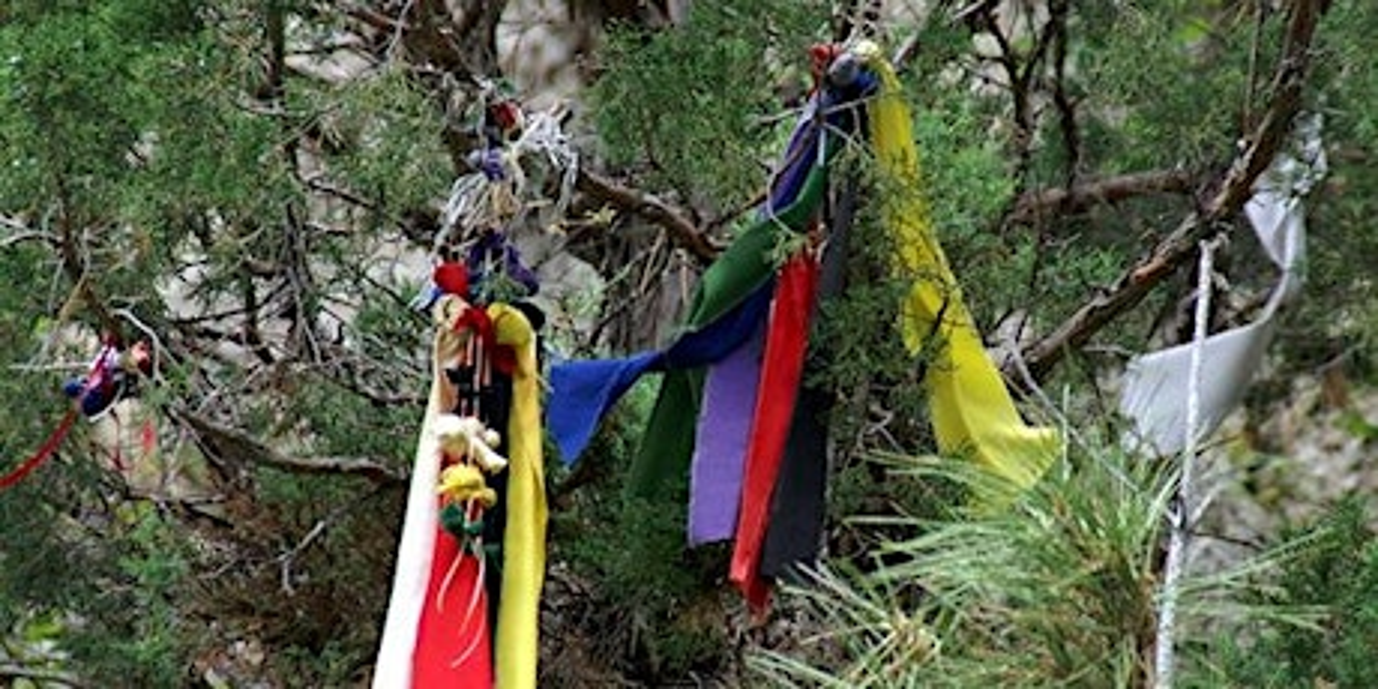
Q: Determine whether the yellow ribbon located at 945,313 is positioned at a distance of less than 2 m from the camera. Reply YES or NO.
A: NO
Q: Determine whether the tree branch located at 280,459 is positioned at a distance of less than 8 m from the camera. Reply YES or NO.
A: YES
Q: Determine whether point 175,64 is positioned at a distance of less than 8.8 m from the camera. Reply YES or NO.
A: YES
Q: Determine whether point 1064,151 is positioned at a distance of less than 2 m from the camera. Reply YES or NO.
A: NO
